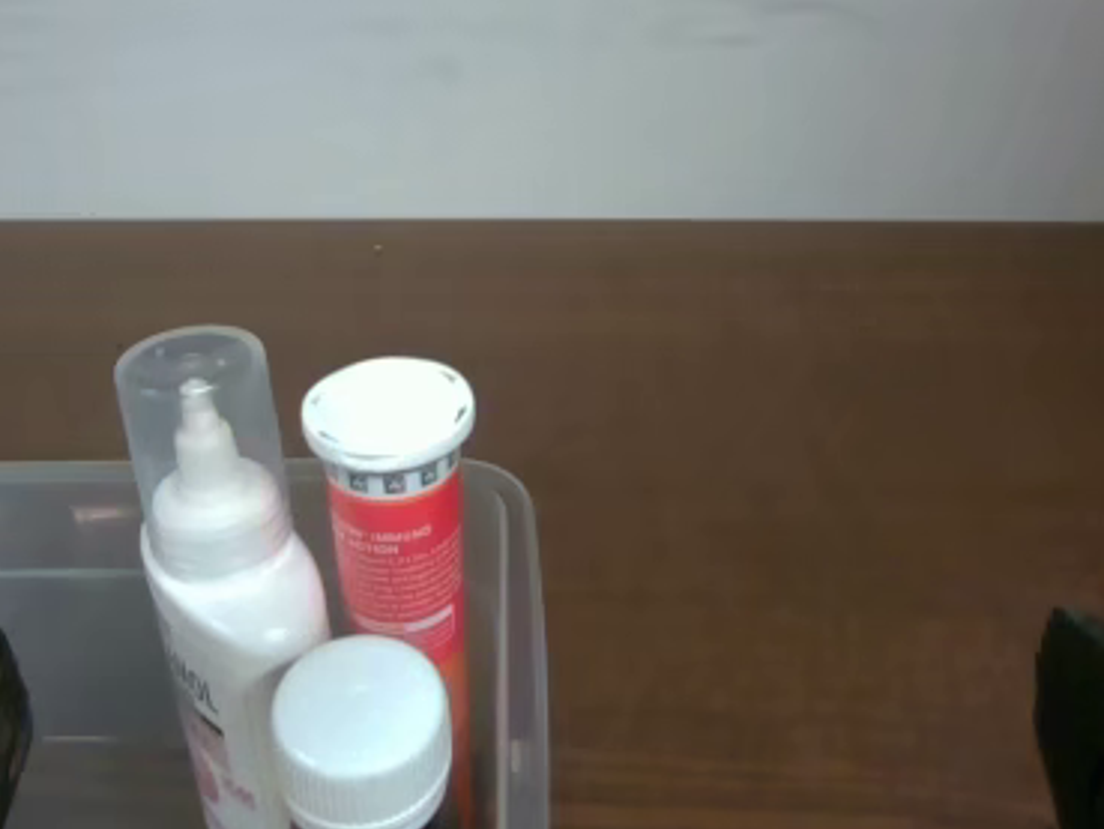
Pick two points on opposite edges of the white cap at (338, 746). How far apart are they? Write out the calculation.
Real span ≈ 2.8 cm
Endpoints: (279, 755), (448, 732)
Span in pixels = sqrt((448 - 279)^2 + (755 - 732)^2) = 171 px
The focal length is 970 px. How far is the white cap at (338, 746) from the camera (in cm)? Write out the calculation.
Depth = focal length * real span / span in pixels = 970 * 2.8 / 171 = 15.9 cm
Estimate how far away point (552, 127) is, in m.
0.617
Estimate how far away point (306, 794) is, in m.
0.155
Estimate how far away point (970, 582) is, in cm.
34.1
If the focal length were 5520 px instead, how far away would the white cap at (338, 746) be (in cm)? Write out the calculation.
Depth = focal length * real span / span in pixels = 5520 * 2.8 / 171 = 90.4 cm
